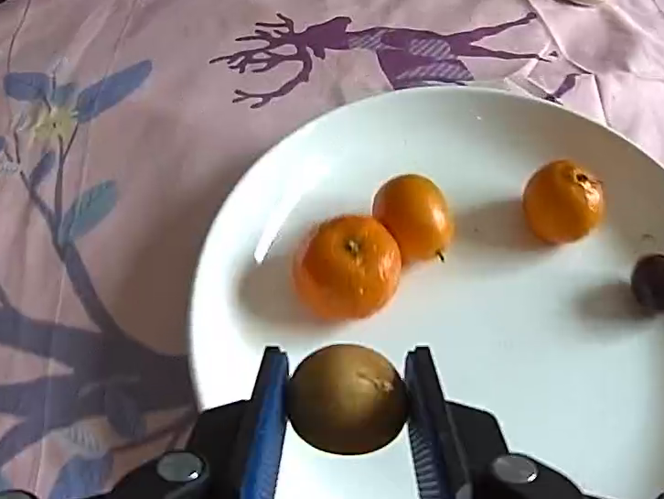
Q1. Suppose the image is cut in two down the middle and only the right piece is saved. Is the part of the white plate seen at 636,404 in the saved piece? Format: JSON
A1. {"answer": "yes"}

Q2. Which half of the picture would contain the part of the white plate seen at 636,404, right or left, after a flip that keeps the left and right edges where they are? Format: JSON
A2. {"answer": "right"}

